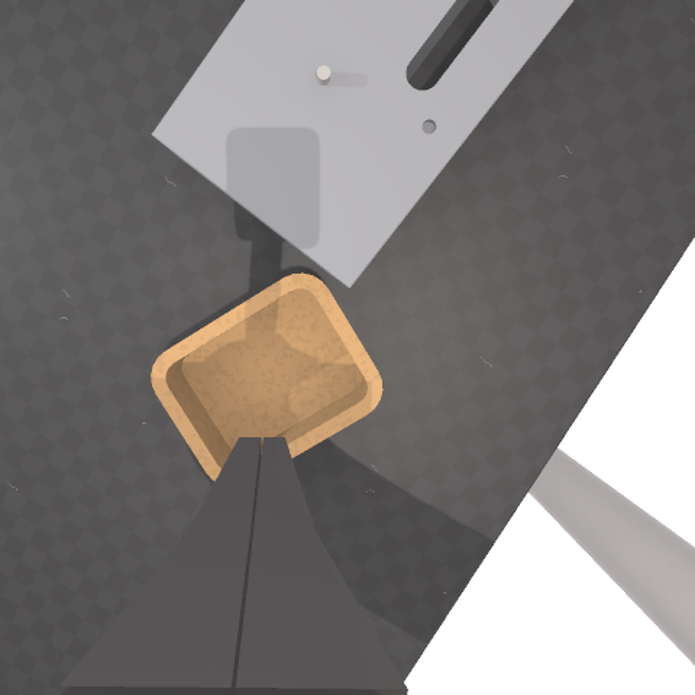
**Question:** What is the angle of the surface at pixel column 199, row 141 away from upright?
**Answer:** 90 deg

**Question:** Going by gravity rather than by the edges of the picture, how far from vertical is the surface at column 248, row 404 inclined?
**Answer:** 90 deg

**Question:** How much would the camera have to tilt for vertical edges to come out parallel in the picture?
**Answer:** 83 deg

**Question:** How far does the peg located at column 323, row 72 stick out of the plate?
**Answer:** 8 mm

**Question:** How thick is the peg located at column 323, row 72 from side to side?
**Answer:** 6 mm

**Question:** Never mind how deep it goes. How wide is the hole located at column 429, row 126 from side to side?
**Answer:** 6 mm

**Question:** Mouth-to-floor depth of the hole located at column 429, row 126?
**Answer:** 4 mm

